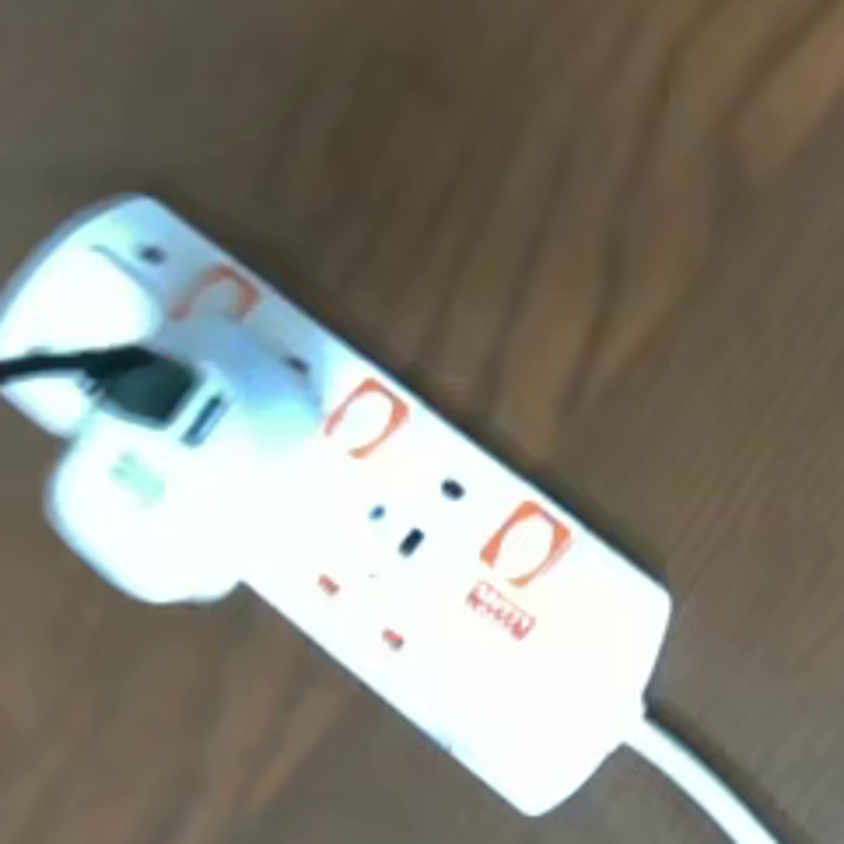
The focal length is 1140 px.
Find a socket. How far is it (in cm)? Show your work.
Position in the image: (432, 569)
Edge pixels: (253, 588), (411, 395)
Apparent size = √((411 − 253)² + (588 − 395)²) = 249 px
Real size ≈ 6.6 cm
Distance from the camera = focal length × real size ÷ apparent size = 1140 × 6.6 ÷ 249 = 30.2 cm
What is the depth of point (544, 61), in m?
0.316
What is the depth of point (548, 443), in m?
0.311
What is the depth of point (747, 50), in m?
0.303
